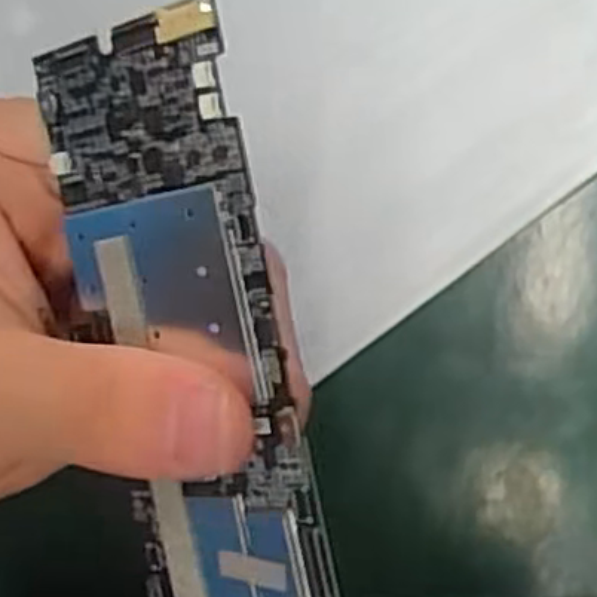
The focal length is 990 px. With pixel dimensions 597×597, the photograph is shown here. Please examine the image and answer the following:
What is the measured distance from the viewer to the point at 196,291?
17.2 centimetres

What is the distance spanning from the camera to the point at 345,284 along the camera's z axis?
0.953 feet

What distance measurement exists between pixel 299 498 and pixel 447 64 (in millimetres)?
177

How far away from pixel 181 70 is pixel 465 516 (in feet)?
0.522

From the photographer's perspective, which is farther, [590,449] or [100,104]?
[590,449]

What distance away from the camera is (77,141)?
18.2cm

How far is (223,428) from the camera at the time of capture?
0.538 feet

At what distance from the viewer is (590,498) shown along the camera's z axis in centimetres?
26.9

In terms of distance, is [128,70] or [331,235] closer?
[128,70]

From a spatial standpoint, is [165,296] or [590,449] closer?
[165,296]

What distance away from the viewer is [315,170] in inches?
11.83

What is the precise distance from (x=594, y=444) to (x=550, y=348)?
0.097ft

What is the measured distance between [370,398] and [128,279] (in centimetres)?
11.8

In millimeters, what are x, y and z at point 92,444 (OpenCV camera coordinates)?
(-35, 25, 171)

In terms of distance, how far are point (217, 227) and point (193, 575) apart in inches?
2.61

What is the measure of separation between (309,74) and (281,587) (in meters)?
0.182

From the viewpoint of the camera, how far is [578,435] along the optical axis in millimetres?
273

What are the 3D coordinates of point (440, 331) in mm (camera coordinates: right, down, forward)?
(41, 10, 287)

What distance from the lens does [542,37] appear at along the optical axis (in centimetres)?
30.2

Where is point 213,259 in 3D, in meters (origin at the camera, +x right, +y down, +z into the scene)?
(-0.014, -0.007, 0.168)

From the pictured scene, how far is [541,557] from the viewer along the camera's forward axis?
0.266 meters
